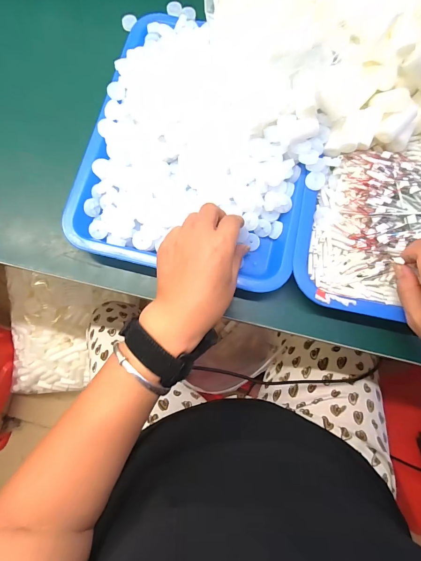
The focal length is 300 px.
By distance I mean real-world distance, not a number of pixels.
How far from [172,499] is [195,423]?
6.22 inches

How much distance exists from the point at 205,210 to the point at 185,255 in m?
0.057

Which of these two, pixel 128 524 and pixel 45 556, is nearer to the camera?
pixel 45 556

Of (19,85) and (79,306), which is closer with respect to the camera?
(19,85)

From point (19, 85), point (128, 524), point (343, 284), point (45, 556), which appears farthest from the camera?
point (19, 85)

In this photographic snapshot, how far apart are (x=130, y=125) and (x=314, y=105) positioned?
0.208 m

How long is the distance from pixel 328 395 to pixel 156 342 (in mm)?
333

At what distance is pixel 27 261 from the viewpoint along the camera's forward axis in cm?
36.6

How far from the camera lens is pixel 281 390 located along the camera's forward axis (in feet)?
1.664

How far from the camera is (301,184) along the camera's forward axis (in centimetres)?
34.8

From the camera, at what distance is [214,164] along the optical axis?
0.354m

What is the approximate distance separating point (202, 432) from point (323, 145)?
382 millimetres

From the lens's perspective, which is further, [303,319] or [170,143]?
[303,319]

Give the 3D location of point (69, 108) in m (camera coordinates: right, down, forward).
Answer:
(-0.219, -0.267, 0.472)

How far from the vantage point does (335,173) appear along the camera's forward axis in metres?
0.348

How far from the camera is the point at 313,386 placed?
1.572 ft

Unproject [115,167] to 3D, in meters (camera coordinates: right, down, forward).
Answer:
(-0.112, -0.133, 0.356)

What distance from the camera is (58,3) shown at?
1.589 feet

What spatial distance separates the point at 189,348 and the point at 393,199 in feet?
0.868

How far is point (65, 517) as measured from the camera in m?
0.226

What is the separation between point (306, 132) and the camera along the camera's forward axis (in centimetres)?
32.9

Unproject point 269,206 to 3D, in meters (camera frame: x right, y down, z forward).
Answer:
(0.068, -0.085, 0.348)

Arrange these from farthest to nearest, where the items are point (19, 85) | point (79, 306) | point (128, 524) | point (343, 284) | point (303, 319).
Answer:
point (79, 306)
point (19, 85)
point (303, 319)
point (343, 284)
point (128, 524)
